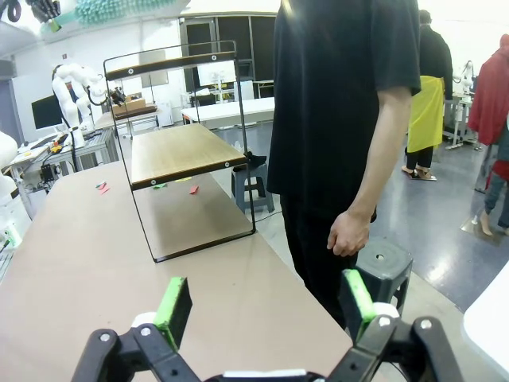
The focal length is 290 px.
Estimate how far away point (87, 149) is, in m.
2.12
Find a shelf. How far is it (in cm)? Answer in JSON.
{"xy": [179, 151], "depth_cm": 58.0}
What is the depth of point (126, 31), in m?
5.26
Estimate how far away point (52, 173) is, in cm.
209.9
